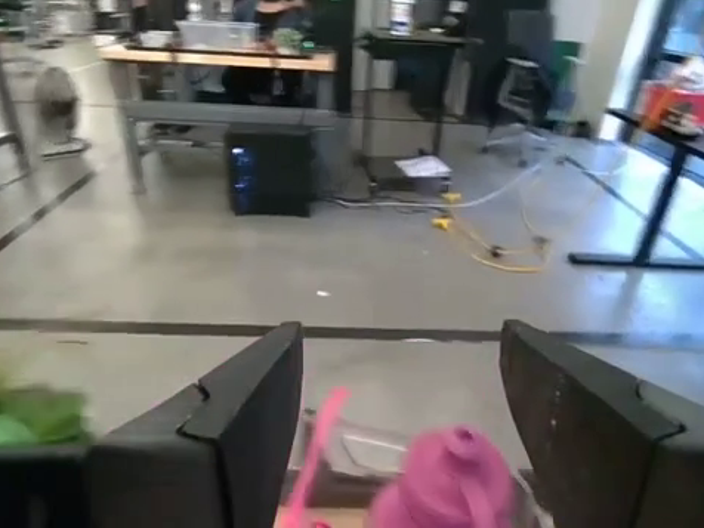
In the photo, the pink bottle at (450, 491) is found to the right of the gripper.
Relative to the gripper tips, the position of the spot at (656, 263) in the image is higher.
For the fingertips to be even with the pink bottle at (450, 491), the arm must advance 2.7 in.
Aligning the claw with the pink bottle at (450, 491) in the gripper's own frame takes 1.2 in right and 4.6 in down.
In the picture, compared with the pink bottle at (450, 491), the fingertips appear higher.
